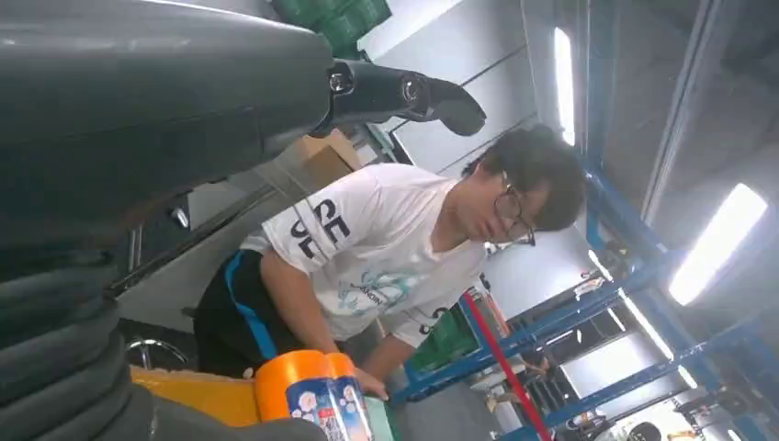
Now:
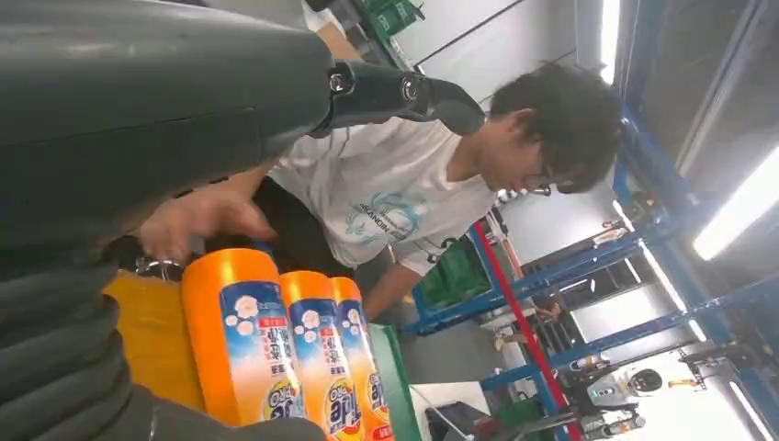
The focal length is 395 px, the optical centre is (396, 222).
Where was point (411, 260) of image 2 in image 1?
[403, 331]
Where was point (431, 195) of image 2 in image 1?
[420, 267]
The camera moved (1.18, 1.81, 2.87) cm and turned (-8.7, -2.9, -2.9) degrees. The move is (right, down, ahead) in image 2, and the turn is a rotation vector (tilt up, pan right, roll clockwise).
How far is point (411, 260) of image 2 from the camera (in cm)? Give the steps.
Same point in image 1: (403, 331)
Lens distortion: small
Without the rotation = (403, 331) rotated by (8.7, 2.9, 2.9) degrees = (419, 269)
Parallax in y = 269 - 260 = 9 px, too small to triangulate
Depth ≈ 94.8 cm
